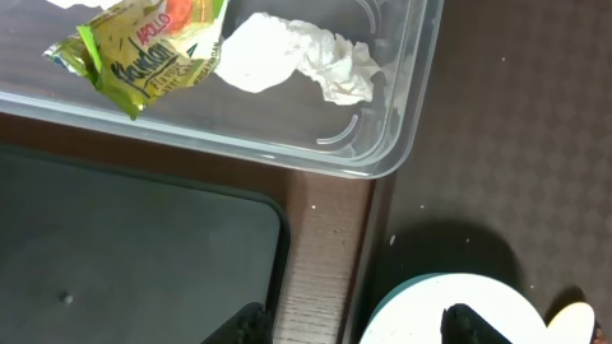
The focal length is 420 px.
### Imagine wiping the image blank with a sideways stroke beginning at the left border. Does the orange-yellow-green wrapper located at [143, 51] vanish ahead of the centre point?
yes

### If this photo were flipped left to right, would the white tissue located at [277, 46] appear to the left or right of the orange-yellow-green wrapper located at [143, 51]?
left

